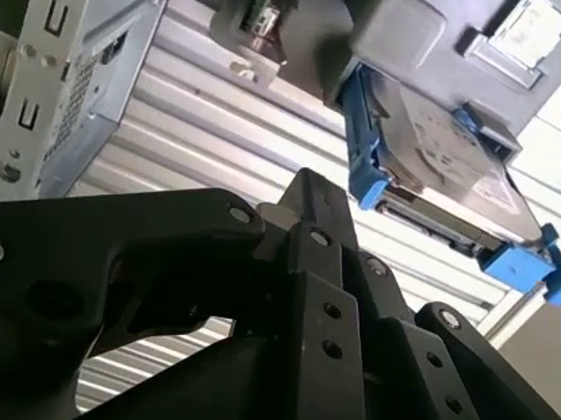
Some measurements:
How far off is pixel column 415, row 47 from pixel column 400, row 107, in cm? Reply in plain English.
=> The 3D distance between pixel column 400, row 107 and pixel column 415, row 47 comes to 9.7 centimetres.
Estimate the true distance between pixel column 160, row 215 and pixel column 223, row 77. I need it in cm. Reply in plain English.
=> Going straight from pixel column 160, row 215 to pixel column 223, row 77 covers 27.8 centimetres.
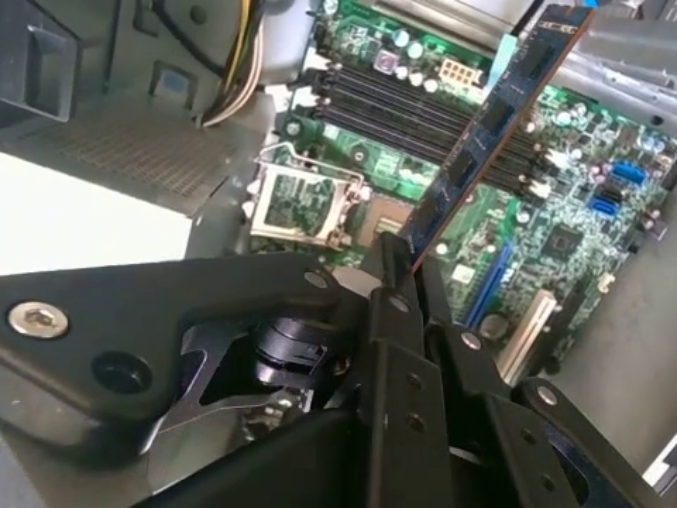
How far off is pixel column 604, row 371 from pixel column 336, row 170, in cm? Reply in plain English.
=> The 3D distance between pixel column 336, row 170 and pixel column 604, row 371 comes to 21.9 centimetres.
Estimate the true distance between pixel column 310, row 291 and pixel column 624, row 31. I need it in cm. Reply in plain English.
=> Going straight from pixel column 310, row 291 to pixel column 624, row 31 covers 24.4 centimetres.
